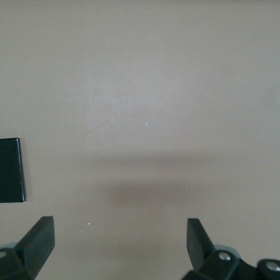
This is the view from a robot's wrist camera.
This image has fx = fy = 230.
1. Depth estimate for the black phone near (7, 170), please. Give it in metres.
0.537
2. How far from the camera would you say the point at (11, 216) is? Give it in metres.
0.551
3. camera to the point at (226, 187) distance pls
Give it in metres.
0.553
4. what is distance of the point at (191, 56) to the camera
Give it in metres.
0.528
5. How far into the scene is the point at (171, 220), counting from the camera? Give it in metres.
0.557
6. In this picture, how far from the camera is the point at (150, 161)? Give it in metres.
0.546
